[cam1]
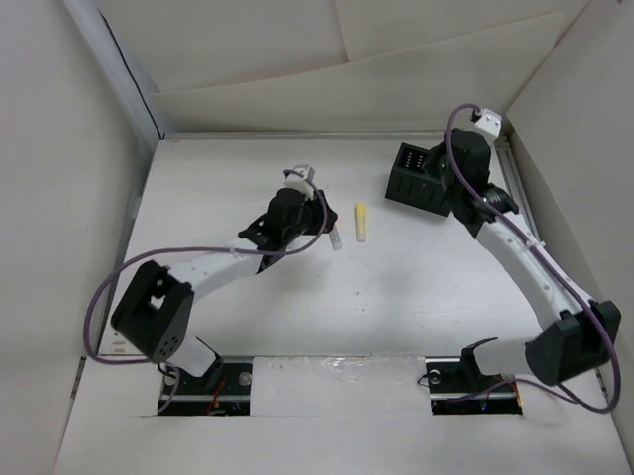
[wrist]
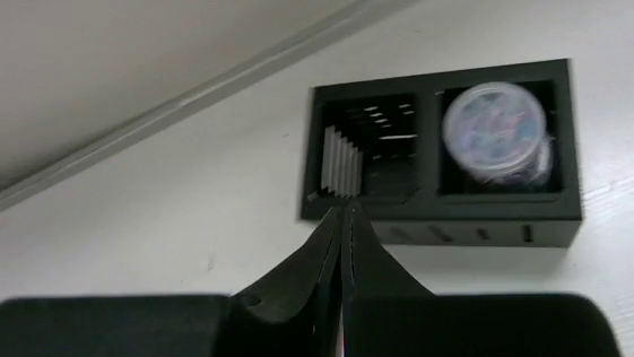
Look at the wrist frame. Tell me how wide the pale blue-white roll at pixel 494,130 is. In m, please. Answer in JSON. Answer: {"result_m": 0.064}
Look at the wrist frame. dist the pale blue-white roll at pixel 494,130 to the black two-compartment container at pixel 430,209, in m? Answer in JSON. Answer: {"result_m": 0.065}
